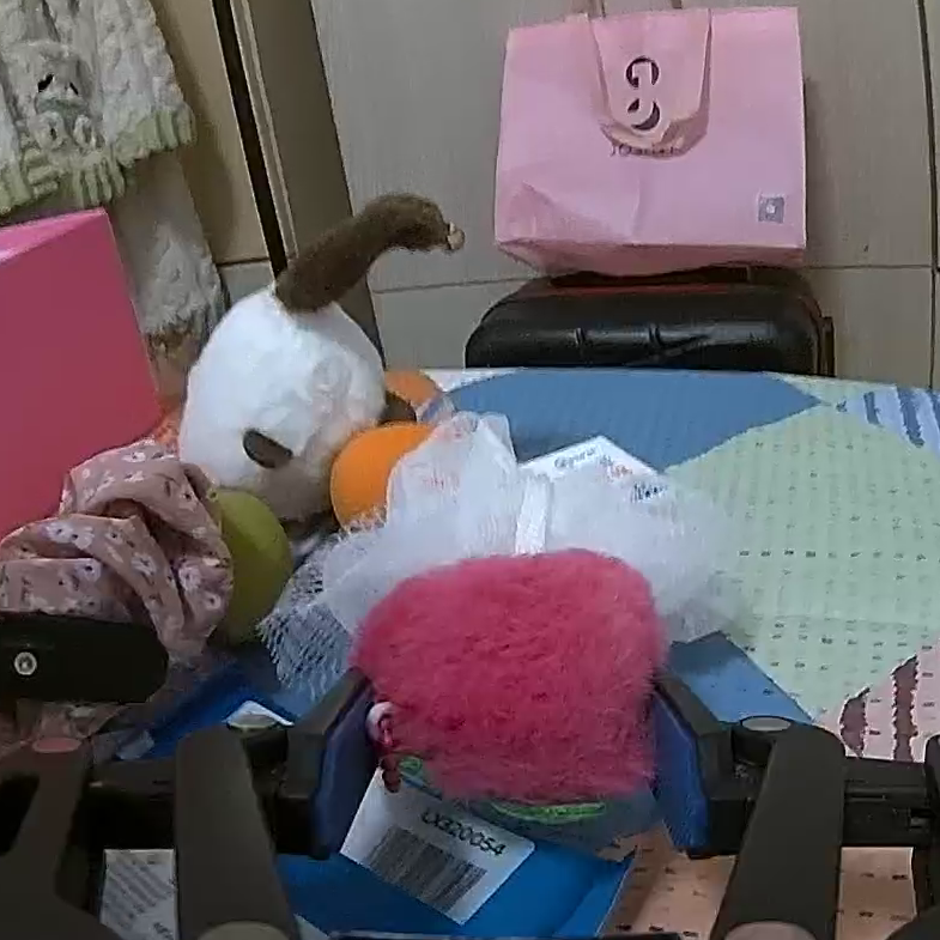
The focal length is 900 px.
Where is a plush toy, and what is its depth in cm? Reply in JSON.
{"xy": [289, 378], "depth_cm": 27.0}
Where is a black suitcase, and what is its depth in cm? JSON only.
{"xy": [708, 319], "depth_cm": 81.2}
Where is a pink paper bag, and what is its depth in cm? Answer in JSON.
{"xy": [648, 135], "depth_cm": 81.7}
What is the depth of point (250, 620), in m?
0.240
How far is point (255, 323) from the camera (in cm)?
27.7
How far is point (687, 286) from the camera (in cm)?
86.2
